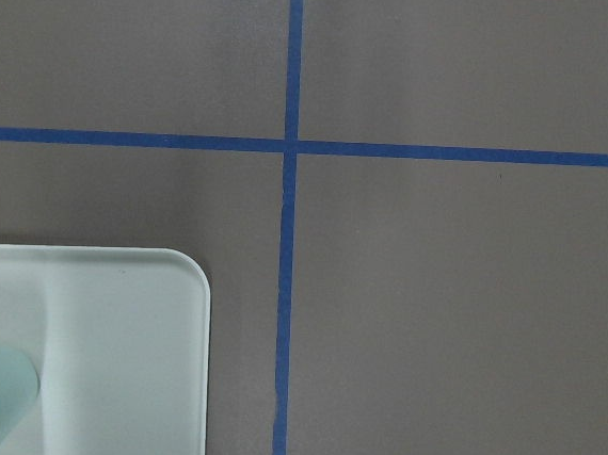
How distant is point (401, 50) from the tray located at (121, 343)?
~30.3 cm

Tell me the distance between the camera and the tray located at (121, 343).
~35.4 cm

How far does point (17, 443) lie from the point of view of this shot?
~34.7 cm

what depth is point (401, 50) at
~37.8 cm

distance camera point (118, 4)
~36.2 cm

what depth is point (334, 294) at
~37.0 cm

